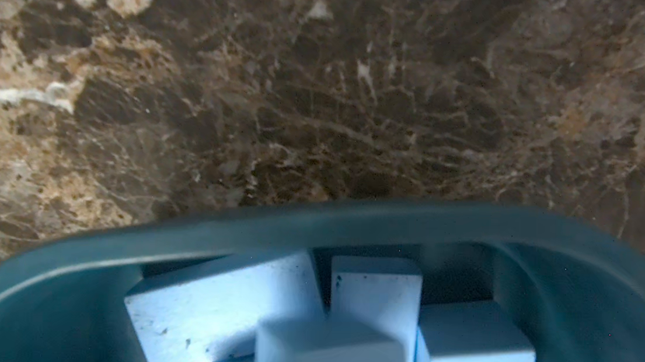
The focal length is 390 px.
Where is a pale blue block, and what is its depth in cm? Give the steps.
Location: (198, 310)
Endpoints: (136, 331), (317, 285)
Apparent size = sqrt((317 - 136)^2 + (331 - 285)^2) = 187 px
True size: about 6.0 cm
Distance from the camera = focal length * true size / apparent size = 390 * 6.0 / 187 = 12.5 cm
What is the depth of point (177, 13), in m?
0.119
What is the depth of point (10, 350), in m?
0.089
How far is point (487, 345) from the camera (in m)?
0.116
